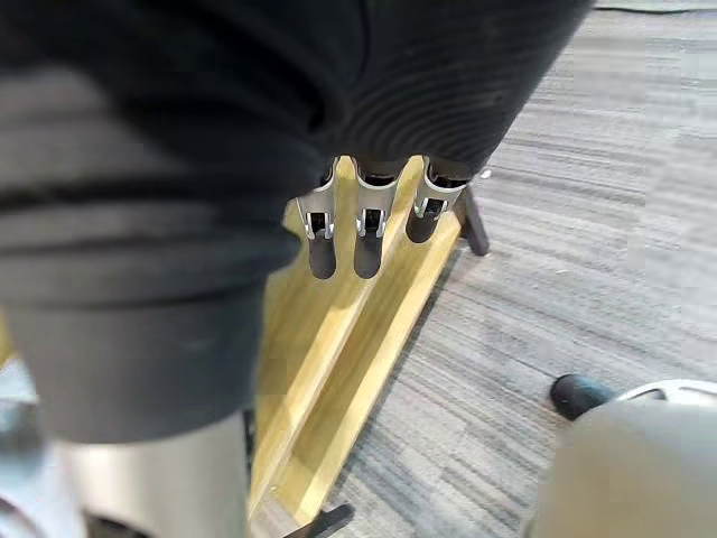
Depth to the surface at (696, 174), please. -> around 45.9 cm
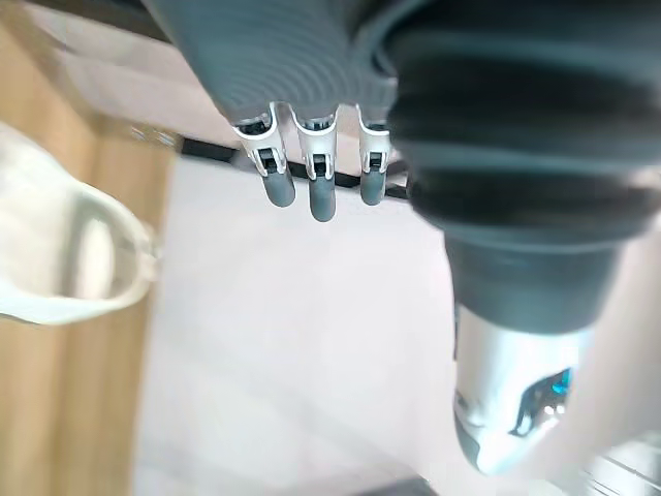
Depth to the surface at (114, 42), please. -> around 17.8 cm
